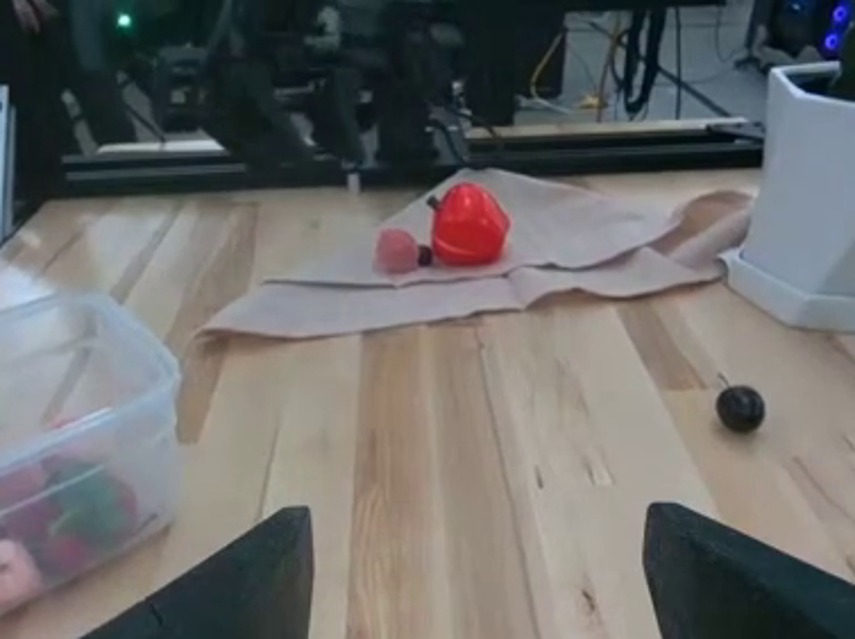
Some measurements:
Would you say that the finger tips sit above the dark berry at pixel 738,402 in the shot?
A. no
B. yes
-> A. no
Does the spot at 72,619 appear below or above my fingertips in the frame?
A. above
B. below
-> B. below
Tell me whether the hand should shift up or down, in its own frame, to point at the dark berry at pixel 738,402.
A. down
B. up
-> A. down
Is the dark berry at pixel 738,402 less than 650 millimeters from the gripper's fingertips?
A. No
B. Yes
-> B. Yes
